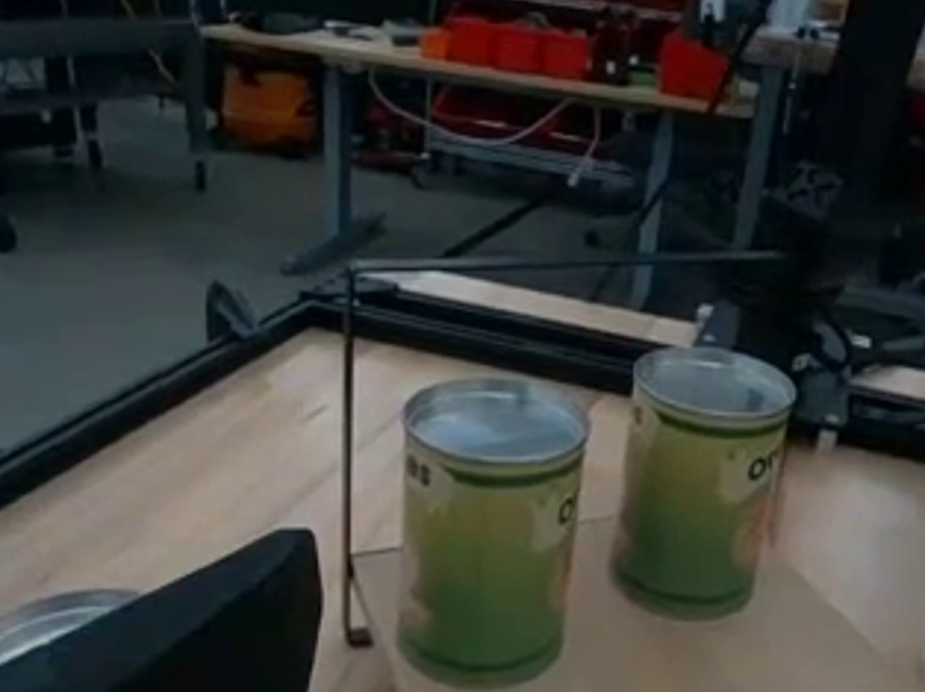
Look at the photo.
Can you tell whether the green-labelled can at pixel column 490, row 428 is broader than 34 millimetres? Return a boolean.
True
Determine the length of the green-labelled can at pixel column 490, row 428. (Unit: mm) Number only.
114
